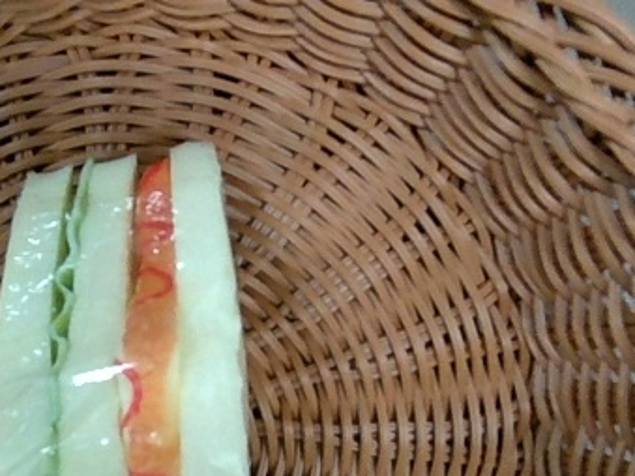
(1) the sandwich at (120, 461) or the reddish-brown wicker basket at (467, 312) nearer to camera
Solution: The sandwich
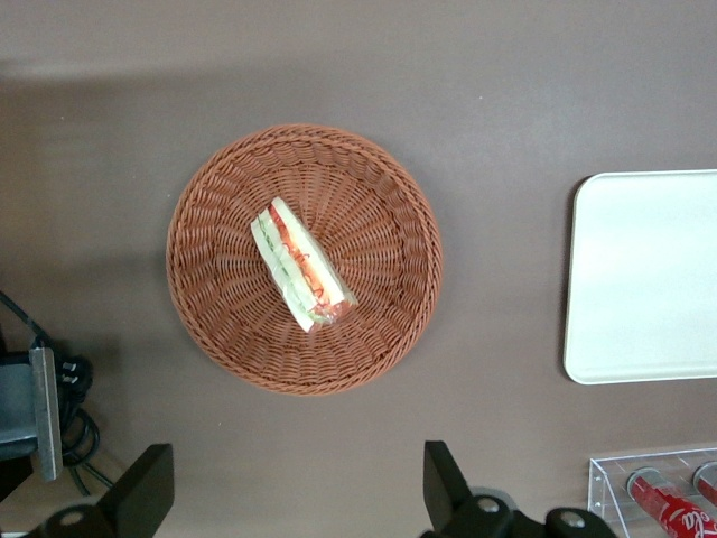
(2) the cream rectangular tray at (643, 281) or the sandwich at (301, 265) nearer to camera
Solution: The sandwich
